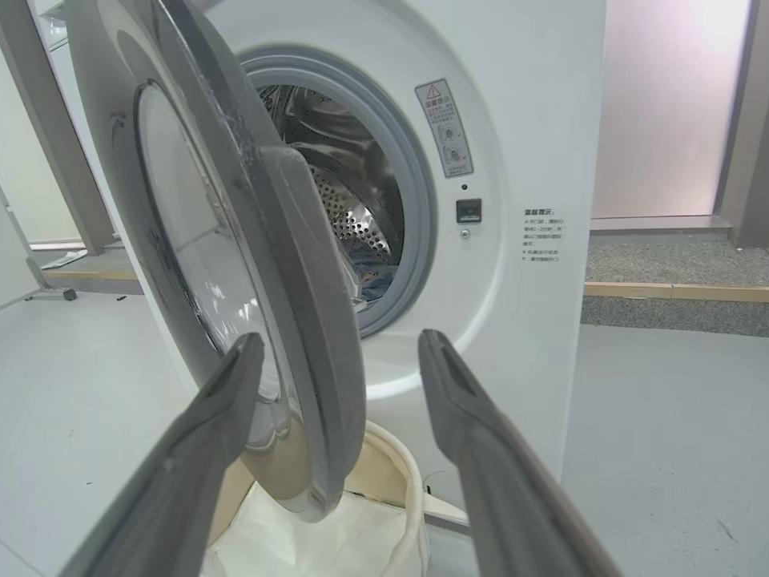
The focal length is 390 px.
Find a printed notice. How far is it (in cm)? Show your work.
Pixel: (544, 223)
Edges: (543, 208), (543, 263)
Size in the image = 263 - 208 = 55 px
Real size ≈ 4.7 cm
Distance = focal length × real size / size in the image = 390 × 4.7 / 55 = 33.3 cm
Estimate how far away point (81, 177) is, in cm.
192.2
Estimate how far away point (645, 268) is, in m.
0.927
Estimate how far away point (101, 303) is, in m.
1.792
